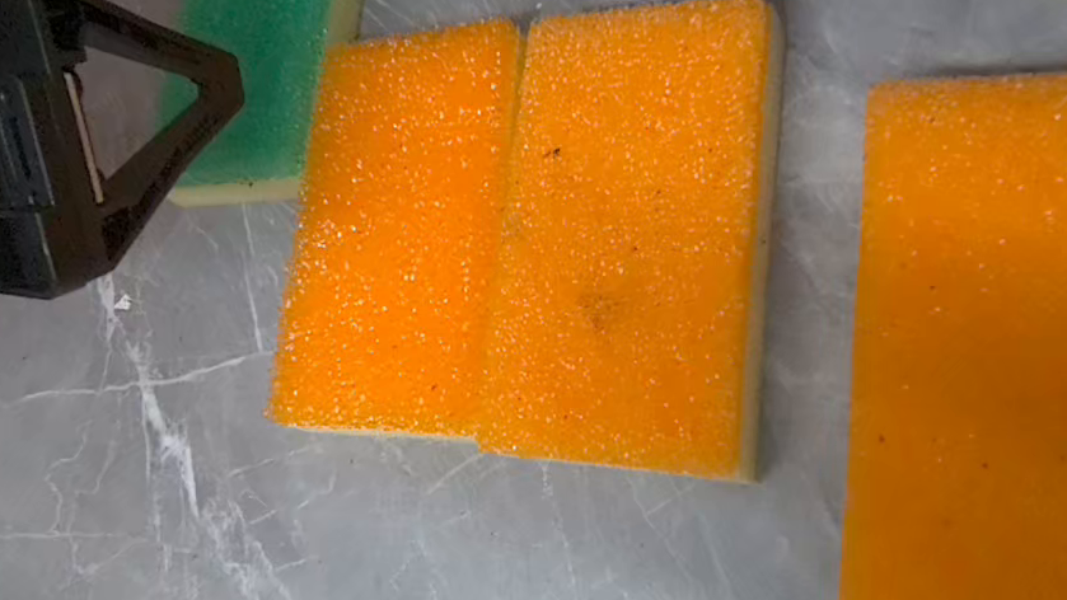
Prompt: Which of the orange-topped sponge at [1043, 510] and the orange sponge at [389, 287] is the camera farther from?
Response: orange sponge

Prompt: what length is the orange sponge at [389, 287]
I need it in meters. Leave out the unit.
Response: 0.113

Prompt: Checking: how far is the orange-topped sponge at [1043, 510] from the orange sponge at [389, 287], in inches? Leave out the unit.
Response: 6.5

